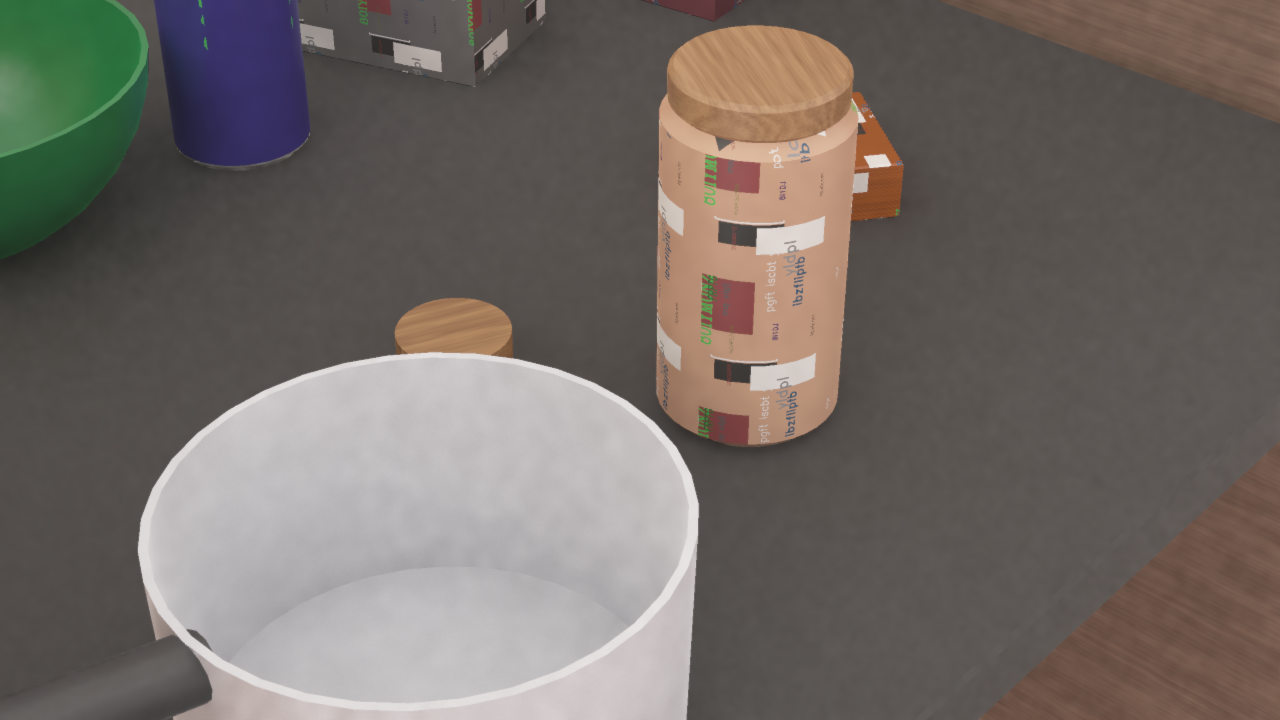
Operator: Tell me the distance from the viewpoint to the jar at column 753, row 233.
(1) 74 cm
(2) 123 cm
Robot: 1
Operator: Tell me the distance from the viewpoint to the spot at column 333, row 660.
(1) 197 cm
(2) 117 cm
(3) 70 cm
Robot: 3
Operator: Tell me the distance from the viewpoint to the spot at column 43, row 128.
(1) 60 cm
(2) 98 cm
(3) 22 cm
(4) 37 cm
Robot: 2
Operator: Tell me the distance from the viewpoint to the pot at column 410, row 557.
(1) 26 cm
(2) 44 cm
(3) 74 cm
(4) 124 cm
Robot: 3
Operator: Tell me the distance from the viewpoint to the spot at column 850, row 282.
(1) 90 cm
(2) 42 cm
Robot: 1
Operator: Tell me the distance from the viewpoint to the spot at column 1175, row 714.
(1) 810 cm
(2) 236 cm
(3) 437 cm
(4) 127 cm
Robot: 4
Operator: How far does the camera sit from the spot at column 40, row 413?
(1) 19 cm
(2) 31 cm
(3) 82 cm
(4) 50 cm
Robot: 3
